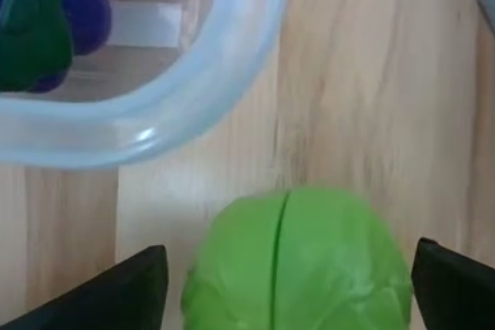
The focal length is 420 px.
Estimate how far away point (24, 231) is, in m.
0.122
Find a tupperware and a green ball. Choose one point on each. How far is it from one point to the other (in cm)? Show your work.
Tupperware: at (111, 120), depth ~ 5.1 cm
Green ball: at (298, 292), depth ~ 8.0 cm
Difference across the image ~ 3.8 cm
Depth difference = 8.0 - 5.1 = 2.9 cm
Straight-line distance = sqrt(difference across the image**2 + depth difference**2) = sqrt(3.8**2 + 2.9**2) = 4.8 cm
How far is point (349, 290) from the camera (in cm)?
8.0
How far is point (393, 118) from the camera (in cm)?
11.5
